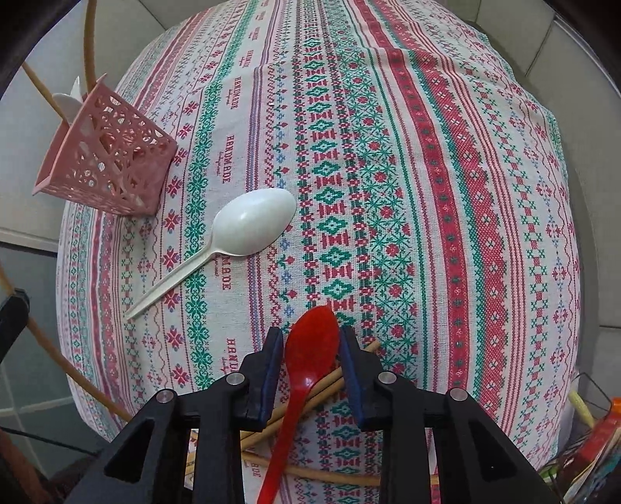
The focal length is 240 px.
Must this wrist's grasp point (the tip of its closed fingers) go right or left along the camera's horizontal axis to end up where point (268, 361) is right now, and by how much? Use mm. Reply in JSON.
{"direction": "left", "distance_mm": 19}

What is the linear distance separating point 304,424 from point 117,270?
7.90 inches

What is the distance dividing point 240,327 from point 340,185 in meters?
0.104

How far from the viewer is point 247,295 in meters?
0.138

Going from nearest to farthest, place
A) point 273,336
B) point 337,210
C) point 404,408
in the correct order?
point 404,408 → point 273,336 → point 337,210

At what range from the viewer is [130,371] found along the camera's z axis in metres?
0.154

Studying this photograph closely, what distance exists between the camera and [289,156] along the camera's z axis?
140 millimetres

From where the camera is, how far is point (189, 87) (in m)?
0.176

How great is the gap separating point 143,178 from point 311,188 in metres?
0.128

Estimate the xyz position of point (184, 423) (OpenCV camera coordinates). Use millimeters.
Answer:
(-44, 52, 62)

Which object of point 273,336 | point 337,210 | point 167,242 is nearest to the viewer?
point 273,336

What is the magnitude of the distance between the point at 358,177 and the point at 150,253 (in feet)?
0.529

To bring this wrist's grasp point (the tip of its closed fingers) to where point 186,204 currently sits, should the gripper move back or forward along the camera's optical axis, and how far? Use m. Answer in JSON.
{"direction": "forward", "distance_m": 0.023}

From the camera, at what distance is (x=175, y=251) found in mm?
151

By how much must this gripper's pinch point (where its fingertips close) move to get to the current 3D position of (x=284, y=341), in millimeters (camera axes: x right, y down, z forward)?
(-17, 2, 2)

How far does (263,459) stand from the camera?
0.127m

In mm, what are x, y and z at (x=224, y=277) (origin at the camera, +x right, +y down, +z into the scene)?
(-54, 3, 142)

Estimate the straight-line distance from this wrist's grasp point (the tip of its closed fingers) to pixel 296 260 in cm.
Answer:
4.5

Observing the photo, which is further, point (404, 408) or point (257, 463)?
point (257, 463)

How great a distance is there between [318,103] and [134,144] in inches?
5.35

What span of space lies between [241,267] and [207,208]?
0.167 ft

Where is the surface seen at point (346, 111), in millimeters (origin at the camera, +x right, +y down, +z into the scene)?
(23, -110, 136)

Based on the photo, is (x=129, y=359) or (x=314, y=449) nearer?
(x=314, y=449)

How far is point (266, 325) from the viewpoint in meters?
0.135

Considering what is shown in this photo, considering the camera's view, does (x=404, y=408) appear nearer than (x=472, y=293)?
Yes

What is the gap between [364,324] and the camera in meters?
0.125

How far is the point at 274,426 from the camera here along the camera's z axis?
0.122m
